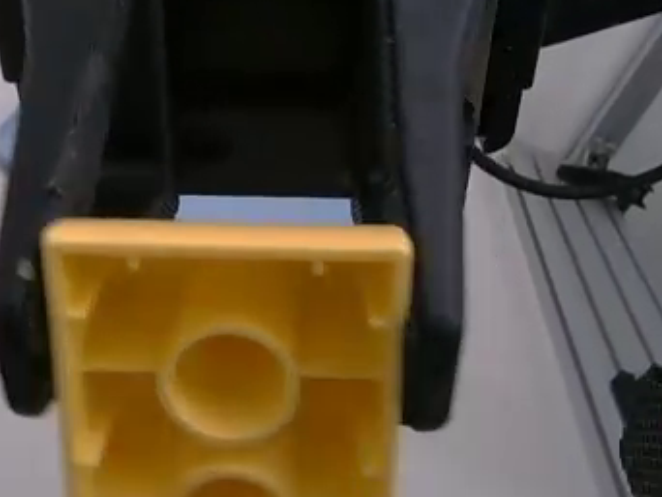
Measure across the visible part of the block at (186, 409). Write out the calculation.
Actual size ~ 2.9 cm
Opposite edges: (59, 409), (399, 409)
Size in pixels = 399 - 59 = 340 px
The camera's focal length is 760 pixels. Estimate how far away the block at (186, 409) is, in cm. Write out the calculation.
Distance = focal length * actual size / size in pixels = 760 * 2.9 / 340 = 6.5 cm
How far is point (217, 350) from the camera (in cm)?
6.5
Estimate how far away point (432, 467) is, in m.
0.470
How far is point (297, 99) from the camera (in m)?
0.139
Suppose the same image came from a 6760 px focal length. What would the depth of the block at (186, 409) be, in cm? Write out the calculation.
Distance = focal length * actual size / size in pixels = 6760 * 2.9 / 340 = 57.7 cm
